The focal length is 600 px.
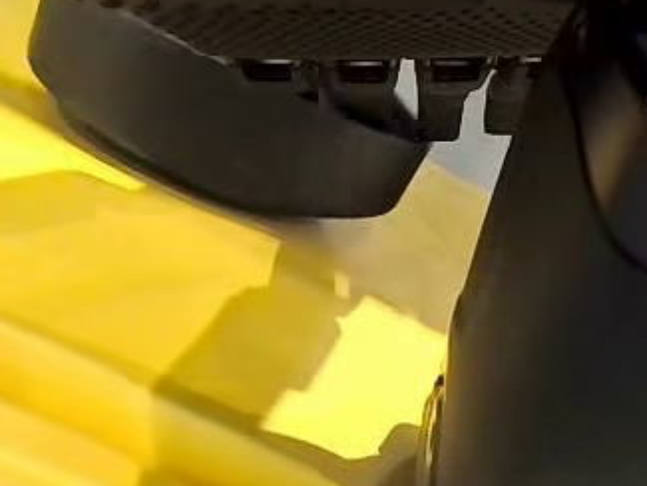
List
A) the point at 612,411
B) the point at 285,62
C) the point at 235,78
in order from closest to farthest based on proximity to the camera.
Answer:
1. the point at 612,411
2. the point at 285,62
3. the point at 235,78

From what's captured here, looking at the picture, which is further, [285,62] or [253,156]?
[253,156]

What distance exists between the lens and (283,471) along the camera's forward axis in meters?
0.11

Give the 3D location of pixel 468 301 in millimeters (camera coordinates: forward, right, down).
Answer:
(74, 18, 7)

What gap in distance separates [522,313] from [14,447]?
0.08 m

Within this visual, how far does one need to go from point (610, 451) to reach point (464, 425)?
1.8cm

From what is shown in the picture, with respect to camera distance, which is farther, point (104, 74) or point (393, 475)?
point (104, 74)

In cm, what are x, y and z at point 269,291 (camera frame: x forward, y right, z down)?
(14.6, -1.2, 1.1)

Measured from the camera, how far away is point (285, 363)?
0.13 meters

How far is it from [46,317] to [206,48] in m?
0.06

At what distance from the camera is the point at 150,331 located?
0.12 meters

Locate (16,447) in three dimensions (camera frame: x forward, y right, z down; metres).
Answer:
(0.105, -0.046, 0.031)

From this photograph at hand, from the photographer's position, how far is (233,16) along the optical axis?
71 mm

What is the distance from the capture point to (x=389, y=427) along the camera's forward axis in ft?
0.40

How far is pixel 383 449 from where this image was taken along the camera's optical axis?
117mm

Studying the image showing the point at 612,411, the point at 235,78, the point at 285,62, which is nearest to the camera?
the point at 612,411

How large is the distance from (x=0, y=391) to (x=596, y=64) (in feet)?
0.34

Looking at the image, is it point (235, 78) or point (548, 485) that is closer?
point (548, 485)

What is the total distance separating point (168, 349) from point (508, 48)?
0.08 meters

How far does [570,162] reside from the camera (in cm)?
5.4

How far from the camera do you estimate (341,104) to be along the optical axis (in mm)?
153

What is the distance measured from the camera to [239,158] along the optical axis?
166 millimetres
